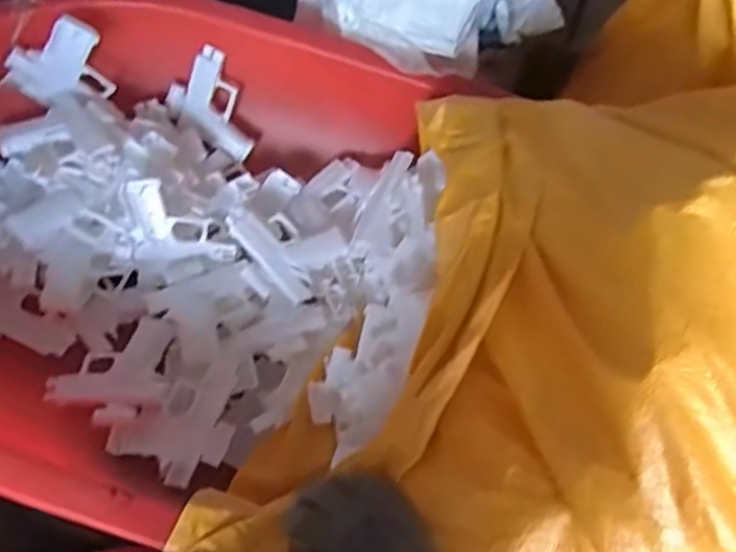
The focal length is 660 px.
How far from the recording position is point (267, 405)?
72.9 centimetres

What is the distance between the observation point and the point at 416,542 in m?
0.508

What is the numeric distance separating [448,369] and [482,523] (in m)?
0.125

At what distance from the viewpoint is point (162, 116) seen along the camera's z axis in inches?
34.72

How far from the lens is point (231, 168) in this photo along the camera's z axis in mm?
873

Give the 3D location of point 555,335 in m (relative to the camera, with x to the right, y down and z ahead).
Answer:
(0.147, 0.047, 0.510)

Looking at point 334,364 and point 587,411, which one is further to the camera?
point 334,364

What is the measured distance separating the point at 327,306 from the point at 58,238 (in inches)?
12.59

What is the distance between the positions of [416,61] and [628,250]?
395mm

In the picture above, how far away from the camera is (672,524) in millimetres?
473

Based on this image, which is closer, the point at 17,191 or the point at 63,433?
the point at 63,433

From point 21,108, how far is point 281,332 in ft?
1.414

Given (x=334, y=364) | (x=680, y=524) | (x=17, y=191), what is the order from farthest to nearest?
(x=17, y=191) → (x=334, y=364) → (x=680, y=524)

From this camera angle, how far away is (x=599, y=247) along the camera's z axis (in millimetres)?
516

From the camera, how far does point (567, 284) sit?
0.523 metres

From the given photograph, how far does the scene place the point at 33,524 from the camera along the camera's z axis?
98.3 centimetres

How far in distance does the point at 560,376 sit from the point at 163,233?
0.508 meters

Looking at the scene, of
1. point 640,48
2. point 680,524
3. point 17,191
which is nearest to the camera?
point 680,524

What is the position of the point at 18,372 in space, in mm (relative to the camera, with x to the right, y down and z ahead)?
(-384, 106, 716)

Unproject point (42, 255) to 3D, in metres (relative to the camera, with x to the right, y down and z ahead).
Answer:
(-0.382, -0.024, 0.770)

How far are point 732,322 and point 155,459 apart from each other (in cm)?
55.9

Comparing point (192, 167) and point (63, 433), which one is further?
point (192, 167)

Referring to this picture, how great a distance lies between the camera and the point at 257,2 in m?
1.446
